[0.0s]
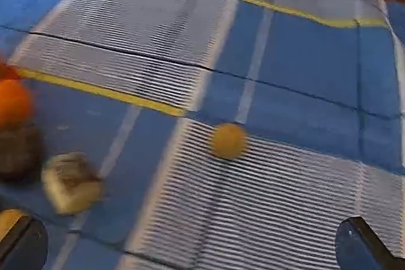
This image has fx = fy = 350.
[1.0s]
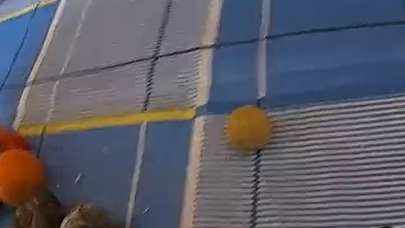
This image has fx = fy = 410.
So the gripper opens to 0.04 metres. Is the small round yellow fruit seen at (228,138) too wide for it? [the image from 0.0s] no
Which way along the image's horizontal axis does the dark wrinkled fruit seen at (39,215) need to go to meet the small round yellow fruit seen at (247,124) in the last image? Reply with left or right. right
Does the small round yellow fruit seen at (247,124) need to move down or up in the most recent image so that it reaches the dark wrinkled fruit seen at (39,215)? down
